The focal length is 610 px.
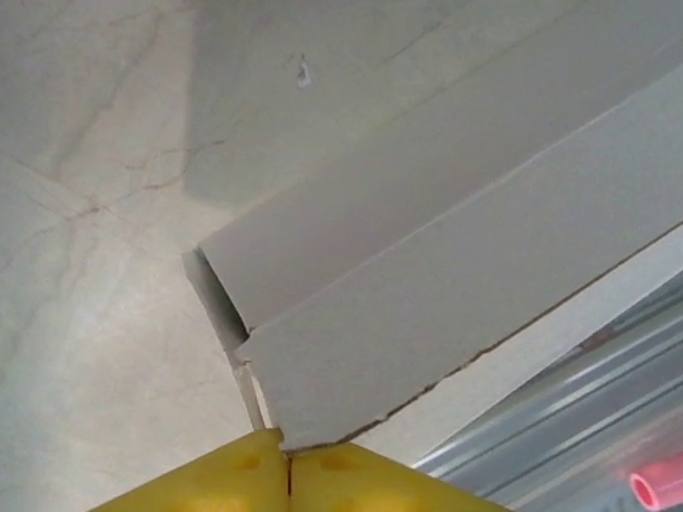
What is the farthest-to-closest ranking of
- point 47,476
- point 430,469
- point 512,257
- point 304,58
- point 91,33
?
point 430,469, point 47,476, point 304,58, point 91,33, point 512,257

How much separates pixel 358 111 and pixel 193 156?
65 mm

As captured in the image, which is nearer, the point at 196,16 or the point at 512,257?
the point at 512,257

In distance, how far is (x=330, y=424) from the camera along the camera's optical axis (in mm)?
88

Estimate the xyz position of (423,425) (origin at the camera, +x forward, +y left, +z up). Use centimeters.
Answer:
(9.4, -1.2, -2.5)

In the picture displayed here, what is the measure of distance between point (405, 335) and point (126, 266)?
0.15 m

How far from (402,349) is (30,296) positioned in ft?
0.54

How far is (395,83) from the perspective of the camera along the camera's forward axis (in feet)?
0.77

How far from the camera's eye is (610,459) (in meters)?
0.37

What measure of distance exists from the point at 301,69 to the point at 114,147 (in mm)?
72

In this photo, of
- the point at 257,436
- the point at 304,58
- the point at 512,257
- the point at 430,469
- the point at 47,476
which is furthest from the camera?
the point at 430,469

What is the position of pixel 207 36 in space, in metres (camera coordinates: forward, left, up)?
(0.202, 0.045, 0.075)

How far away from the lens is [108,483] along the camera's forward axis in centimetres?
24.9

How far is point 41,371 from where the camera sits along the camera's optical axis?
221 mm

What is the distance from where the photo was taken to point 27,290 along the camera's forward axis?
0.684ft

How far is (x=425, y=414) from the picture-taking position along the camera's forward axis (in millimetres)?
93

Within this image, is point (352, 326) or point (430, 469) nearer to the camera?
point (352, 326)

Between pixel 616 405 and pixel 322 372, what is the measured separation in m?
0.30

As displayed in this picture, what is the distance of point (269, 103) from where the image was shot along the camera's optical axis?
0.716 ft

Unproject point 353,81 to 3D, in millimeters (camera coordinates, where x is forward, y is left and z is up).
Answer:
(228, -4, 65)

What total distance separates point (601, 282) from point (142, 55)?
6.23 inches

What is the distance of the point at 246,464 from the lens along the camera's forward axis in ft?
0.26

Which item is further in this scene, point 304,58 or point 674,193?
point 304,58
